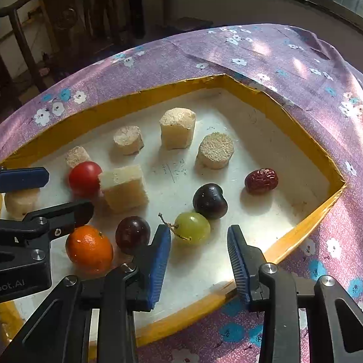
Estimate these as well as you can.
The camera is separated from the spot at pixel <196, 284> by 13.2 cm.
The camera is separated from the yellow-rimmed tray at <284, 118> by 16.2 cm.
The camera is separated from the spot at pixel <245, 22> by 100.3 cm.
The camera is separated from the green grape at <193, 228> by 13.4 cm.
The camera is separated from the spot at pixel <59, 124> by 16.4 cm.
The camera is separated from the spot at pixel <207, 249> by 14.5 cm.
